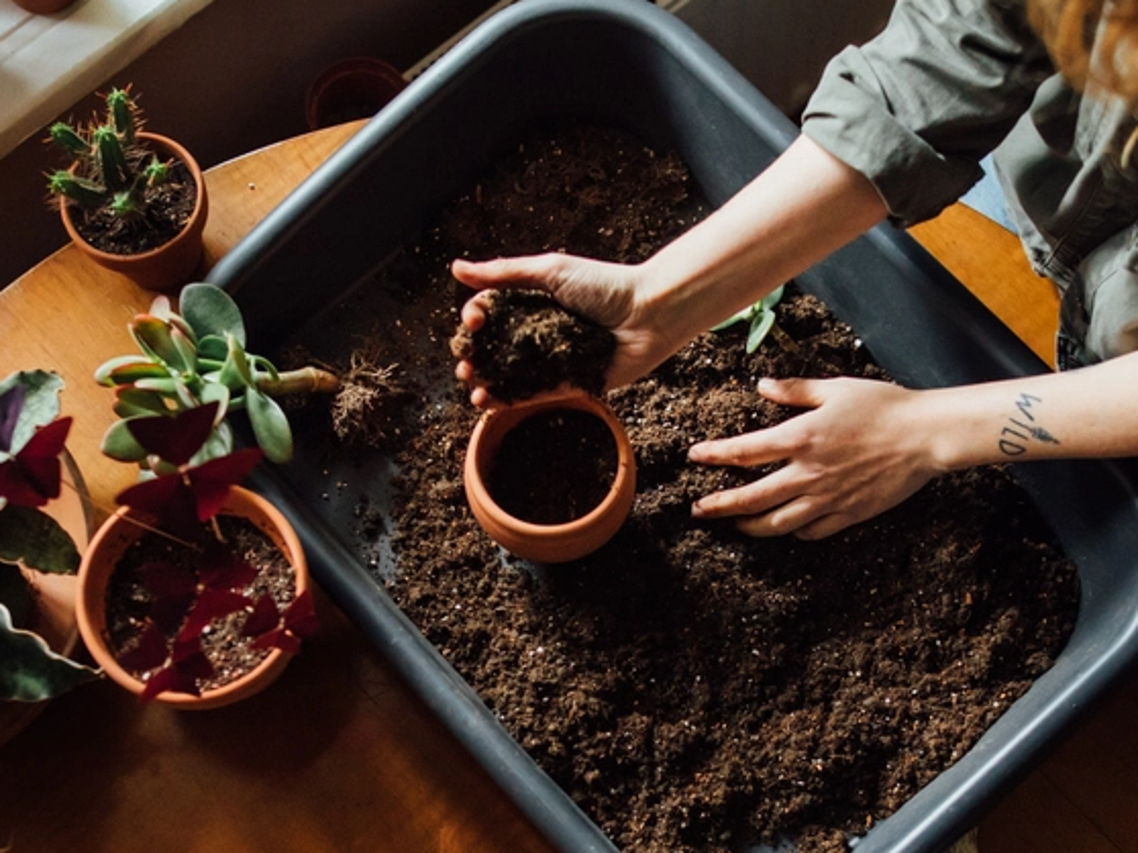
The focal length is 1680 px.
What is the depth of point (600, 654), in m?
1.040
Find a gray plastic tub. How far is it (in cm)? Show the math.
Pixel: (857, 284)
Endpoints: (380, 115), (1041, 754)
Span in pixels = √((1041 − 380)² + (754 − 115)²) = 919 px
Physical span ≈ 59.1 cm
Depth = focal length × physical span ÷ span in pixels = 1680 × 59.1 ÷ 919 = 108.0 cm
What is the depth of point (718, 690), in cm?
104.6
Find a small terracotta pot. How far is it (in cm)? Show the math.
Pixel: (105, 576)
Endpoints: (80, 627), (306, 566)
Span in pixels = √((306 − 80)² + (627 − 566)²) = 234 px
Physical span ≈ 13.9 cm
Depth = focal length × physical span ÷ span in pixels = 1680 × 13.9 ÷ 234 = 99.8 cm
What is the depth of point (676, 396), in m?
1.125
